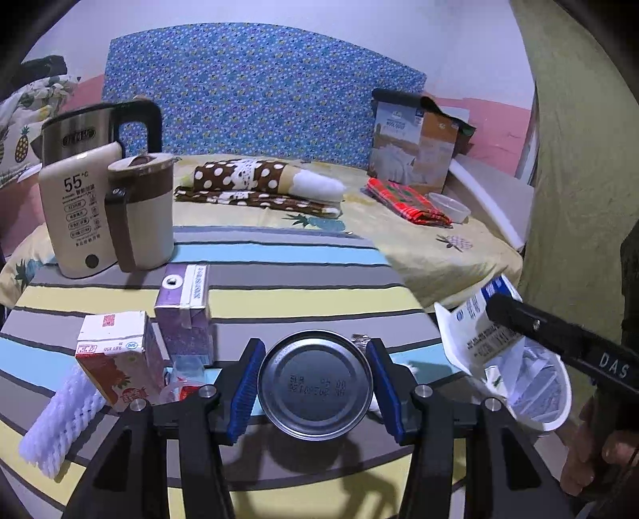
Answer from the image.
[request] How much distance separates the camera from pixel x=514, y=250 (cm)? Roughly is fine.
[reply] ~83 cm
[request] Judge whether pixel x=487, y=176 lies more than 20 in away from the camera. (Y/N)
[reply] Y
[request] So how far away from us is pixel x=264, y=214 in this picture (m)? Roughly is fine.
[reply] ~0.63 m
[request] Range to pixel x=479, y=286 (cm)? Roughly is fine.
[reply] ~73 cm
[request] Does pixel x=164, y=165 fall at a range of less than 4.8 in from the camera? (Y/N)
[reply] N
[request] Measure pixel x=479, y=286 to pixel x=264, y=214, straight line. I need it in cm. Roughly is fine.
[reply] ~74 cm
